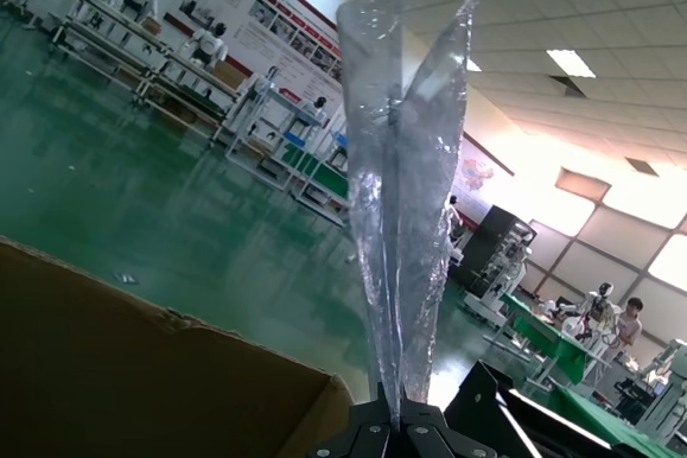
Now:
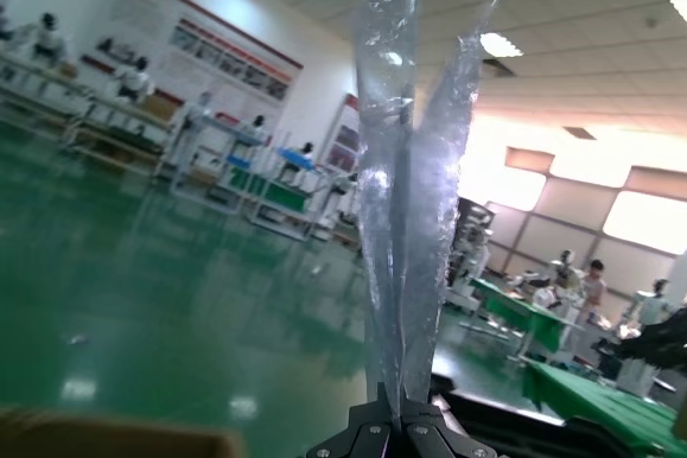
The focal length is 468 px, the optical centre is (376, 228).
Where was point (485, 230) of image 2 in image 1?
[526, 248]
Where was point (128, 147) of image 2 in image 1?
[194, 108]
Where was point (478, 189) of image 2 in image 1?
[524, 205]
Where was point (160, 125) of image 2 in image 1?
[227, 91]
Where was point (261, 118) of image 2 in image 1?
[323, 99]
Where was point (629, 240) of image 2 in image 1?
[674, 285]
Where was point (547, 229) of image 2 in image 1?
[589, 258]
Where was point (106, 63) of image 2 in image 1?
[186, 24]
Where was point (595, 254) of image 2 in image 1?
[635, 292]
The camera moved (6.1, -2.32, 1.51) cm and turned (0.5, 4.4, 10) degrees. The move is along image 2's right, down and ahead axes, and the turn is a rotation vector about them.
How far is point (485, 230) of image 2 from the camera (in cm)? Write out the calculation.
Match in image 1: (526, 248)
Lens distortion: small
Without the rotation = (526, 248) rotated by (-0.5, -4.4, -10) degrees = (489, 229)
Parallax in x = 489 - 485 = 4 px, too small to triangulate
Estimated depth ≈ 708.7 cm
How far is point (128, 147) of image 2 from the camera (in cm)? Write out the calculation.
Match in image 1: (194, 108)
Lens distortion: small
Without the rotation = (194, 108) rotated by (-0.5, -4.4, -10) degrees = (133, 146)
Parallax in x = 133 - 128 = 5 px, too small to triangulate
Estimated depth ≈ 583.2 cm
